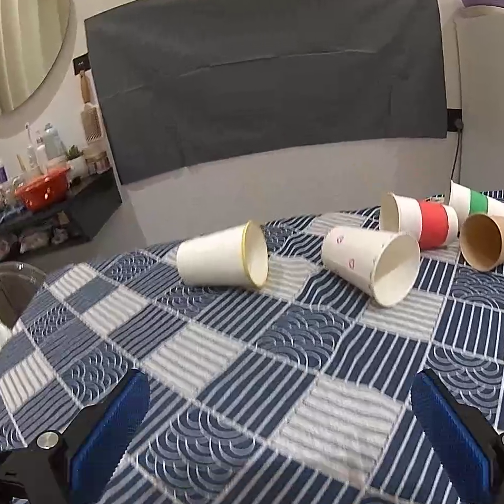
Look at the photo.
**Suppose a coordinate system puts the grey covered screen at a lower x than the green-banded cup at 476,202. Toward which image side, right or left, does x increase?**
Right

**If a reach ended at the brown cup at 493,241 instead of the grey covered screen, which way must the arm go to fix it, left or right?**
Left

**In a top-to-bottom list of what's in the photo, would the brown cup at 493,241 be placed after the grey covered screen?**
Yes

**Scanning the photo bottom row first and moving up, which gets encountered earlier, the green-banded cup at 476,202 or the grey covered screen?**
The green-banded cup

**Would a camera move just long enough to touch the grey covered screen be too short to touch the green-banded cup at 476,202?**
No

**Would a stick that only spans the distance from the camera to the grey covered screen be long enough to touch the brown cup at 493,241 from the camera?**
Yes

